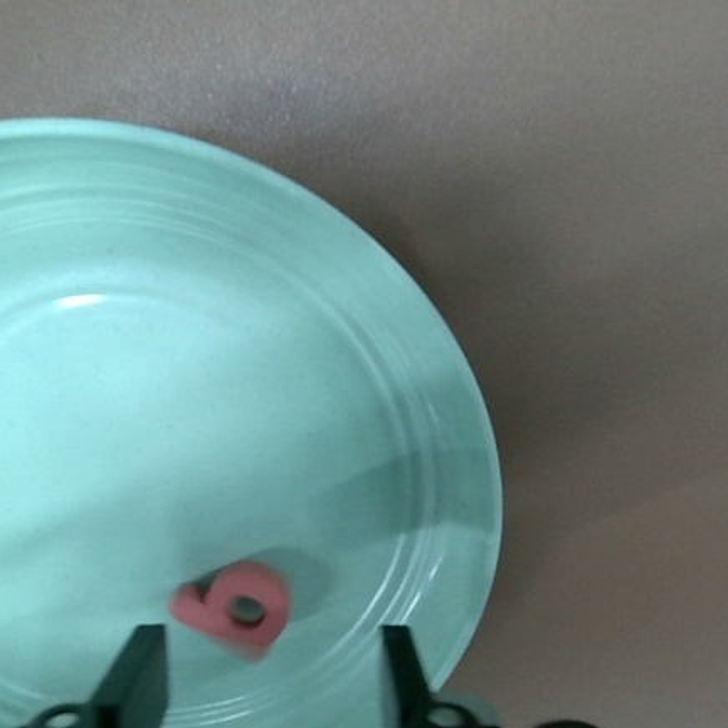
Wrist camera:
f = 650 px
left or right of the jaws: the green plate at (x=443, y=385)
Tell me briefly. For alignment with the green plate at (x=443, y=385), the direction of travel is right.
